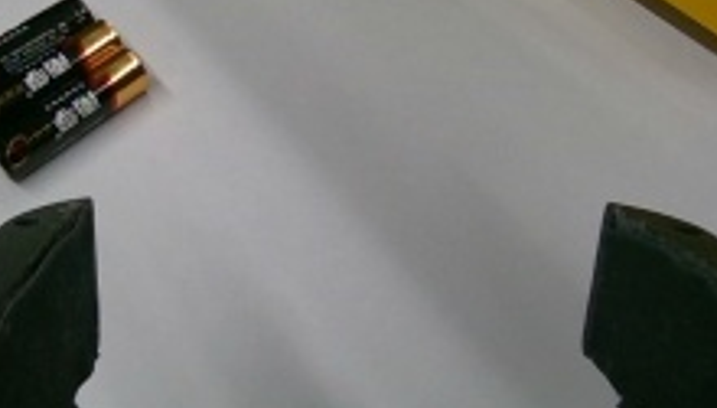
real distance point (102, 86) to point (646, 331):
0.159 meters
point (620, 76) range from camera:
0.217 meters
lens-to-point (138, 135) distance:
0.198 meters
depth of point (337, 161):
0.197 meters
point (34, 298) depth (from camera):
0.074 meters
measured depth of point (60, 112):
0.190 meters
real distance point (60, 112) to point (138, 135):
0.023 meters
